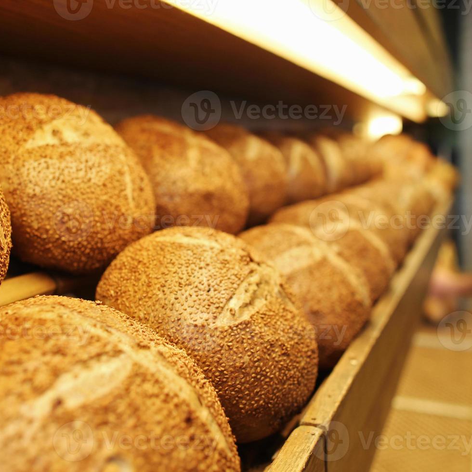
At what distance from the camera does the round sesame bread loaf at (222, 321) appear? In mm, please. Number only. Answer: 537
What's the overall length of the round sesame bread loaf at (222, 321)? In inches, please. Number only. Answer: 8.3
